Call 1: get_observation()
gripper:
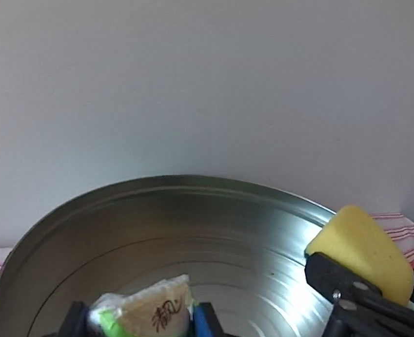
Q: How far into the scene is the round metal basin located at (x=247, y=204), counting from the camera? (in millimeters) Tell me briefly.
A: Somewhere near 279 mm.
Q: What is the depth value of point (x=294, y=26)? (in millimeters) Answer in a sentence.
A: I'd say 272 mm.
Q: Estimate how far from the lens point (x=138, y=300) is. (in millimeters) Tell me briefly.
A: Estimated at 93 mm.
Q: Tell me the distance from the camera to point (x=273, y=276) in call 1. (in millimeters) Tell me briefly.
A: About 248 mm.
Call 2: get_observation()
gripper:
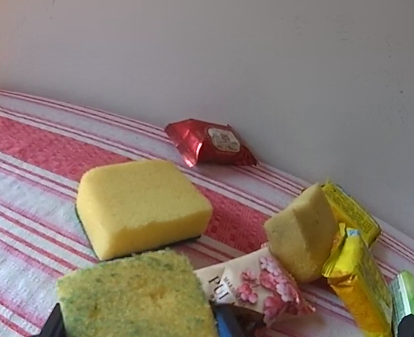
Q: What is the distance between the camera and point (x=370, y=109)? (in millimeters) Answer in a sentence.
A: It's about 275 mm away.
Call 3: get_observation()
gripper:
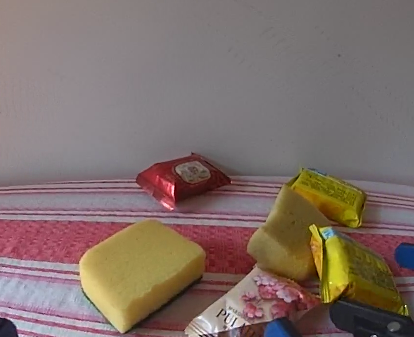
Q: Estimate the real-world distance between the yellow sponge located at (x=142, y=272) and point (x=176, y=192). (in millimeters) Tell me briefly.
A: Just about 102 mm.
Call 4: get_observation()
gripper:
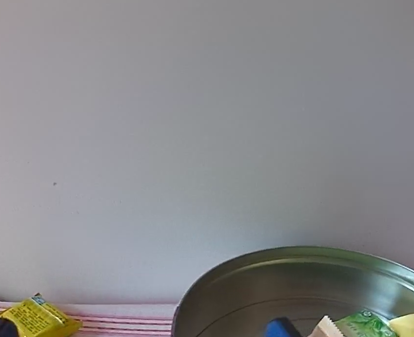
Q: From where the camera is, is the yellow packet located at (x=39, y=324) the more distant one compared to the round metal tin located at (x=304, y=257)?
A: No
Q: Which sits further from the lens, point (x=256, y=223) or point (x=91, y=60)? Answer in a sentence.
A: It's point (x=256, y=223).
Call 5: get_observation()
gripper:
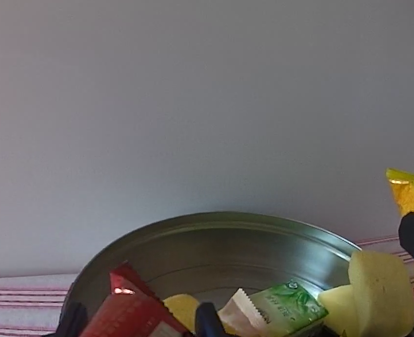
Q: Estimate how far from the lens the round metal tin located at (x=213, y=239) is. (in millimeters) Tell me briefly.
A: Approximately 299 mm.
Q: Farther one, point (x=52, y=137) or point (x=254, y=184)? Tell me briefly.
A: Looks like point (x=254, y=184).
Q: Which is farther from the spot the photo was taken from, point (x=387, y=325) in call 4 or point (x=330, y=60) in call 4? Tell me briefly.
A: Looks like point (x=330, y=60) in call 4.
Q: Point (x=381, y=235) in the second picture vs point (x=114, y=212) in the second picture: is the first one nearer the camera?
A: No
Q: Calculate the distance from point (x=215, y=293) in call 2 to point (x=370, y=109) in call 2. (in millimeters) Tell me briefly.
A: Straight line: 251 mm.
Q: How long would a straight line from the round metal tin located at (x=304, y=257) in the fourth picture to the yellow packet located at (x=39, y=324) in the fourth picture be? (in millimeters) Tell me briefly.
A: approx 280 mm
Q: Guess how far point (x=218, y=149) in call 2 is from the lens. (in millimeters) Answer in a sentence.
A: Its depth is about 259 mm.
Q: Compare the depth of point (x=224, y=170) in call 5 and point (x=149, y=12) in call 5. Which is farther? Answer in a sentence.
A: That's point (x=224, y=170) in call 5.
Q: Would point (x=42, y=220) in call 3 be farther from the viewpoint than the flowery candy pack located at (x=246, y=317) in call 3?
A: Yes
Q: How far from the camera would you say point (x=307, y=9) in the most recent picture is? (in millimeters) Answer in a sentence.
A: It's roughly 275 mm from the lens.
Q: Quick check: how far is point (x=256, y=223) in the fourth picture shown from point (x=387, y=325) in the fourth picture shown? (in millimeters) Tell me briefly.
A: ~175 mm
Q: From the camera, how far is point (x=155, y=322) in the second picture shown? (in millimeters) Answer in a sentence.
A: The camera is 94 mm from point (x=155, y=322) in the second picture shown.
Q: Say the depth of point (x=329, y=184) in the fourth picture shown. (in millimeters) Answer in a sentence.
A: That's 317 mm.
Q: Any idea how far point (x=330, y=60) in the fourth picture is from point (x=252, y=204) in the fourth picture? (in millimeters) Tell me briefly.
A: Somewhere around 182 mm.
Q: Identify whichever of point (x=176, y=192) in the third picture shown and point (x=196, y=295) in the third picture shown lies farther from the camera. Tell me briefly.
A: Probably point (x=176, y=192) in the third picture shown.
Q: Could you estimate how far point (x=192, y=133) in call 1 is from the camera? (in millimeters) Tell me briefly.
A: Roughly 274 mm from the viewpoint.
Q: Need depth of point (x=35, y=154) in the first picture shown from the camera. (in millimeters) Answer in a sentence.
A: Point (x=35, y=154) in the first picture shown sits about 222 mm away.
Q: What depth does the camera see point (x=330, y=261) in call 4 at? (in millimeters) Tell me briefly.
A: 299 mm.
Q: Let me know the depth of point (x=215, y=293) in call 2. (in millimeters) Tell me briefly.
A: Looks like 139 mm.
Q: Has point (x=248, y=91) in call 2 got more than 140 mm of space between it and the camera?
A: Yes
